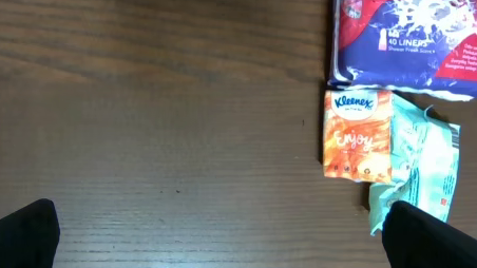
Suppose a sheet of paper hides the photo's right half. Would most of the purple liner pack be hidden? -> yes
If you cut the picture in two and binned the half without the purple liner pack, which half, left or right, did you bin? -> left
